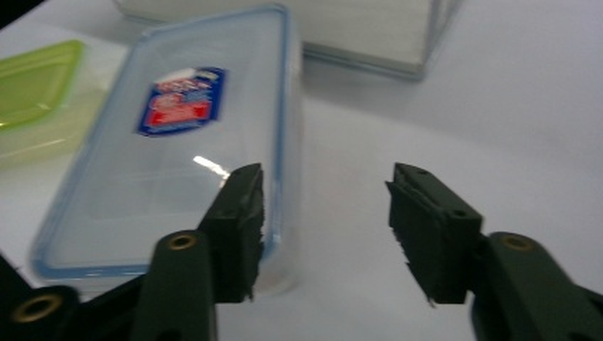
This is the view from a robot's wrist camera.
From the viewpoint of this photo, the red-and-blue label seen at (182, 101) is 0.179 metres away.
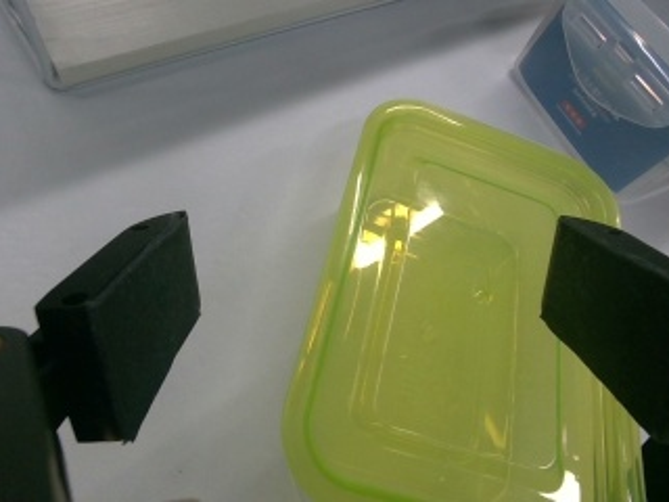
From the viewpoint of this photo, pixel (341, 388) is 0.175 metres away.
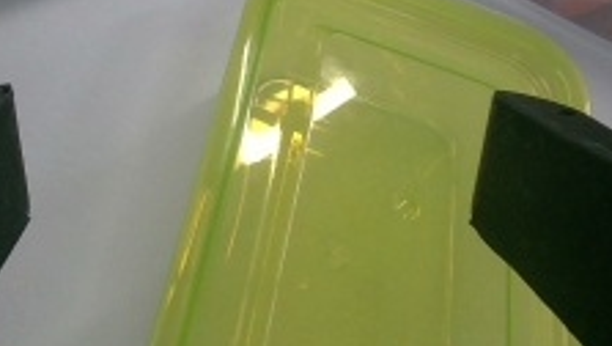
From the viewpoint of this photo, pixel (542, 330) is 0.217 metres away.
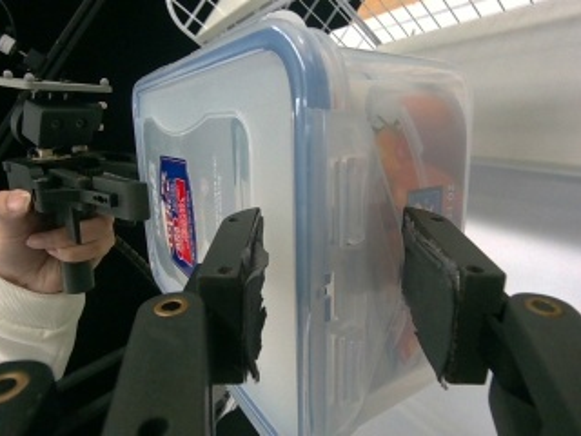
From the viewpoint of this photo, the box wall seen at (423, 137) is 0.113 metres away.
